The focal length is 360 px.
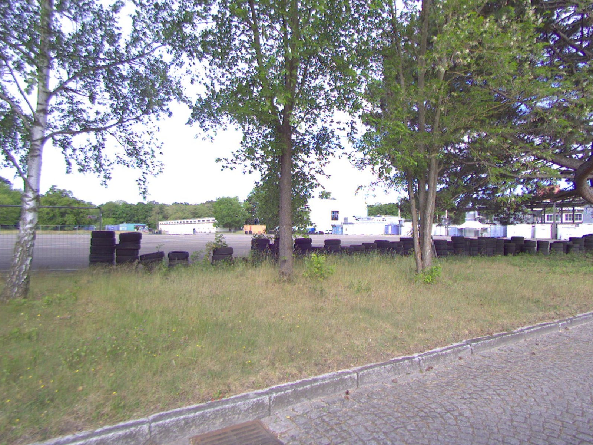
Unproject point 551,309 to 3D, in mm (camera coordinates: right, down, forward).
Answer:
(4473, 1474, 6421)

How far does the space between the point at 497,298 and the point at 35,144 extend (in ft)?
27.6

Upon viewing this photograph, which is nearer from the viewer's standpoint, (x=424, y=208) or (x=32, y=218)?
(x=32, y=218)

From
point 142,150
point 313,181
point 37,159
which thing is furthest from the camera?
point 313,181

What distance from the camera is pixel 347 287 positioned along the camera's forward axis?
7.17 metres

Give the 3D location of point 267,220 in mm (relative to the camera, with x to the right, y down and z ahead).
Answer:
(-974, -75, 12275)

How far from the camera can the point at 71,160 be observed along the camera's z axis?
743cm

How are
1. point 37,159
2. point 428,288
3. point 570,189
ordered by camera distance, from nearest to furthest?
point 37,159, point 428,288, point 570,189

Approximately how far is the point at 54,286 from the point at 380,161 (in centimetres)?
664

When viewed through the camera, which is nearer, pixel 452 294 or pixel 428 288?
pixel 452 294

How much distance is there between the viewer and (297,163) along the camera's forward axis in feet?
30.1

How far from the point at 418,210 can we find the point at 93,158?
25.2 feet

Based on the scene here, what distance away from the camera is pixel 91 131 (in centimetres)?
855

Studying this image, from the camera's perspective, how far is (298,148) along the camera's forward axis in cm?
845

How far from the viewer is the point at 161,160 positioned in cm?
836

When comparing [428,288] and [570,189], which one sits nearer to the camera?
[428,288]

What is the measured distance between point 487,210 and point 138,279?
20563 millimetres

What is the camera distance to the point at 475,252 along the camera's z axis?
16.1 meters

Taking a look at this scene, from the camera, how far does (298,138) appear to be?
8466 millimetres

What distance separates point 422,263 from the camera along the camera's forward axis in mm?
8596

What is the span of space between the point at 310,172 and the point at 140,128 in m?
4.17

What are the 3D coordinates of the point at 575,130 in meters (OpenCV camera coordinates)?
(5.63, -1.79, 7.42)

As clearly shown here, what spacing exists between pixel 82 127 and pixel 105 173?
140 cm
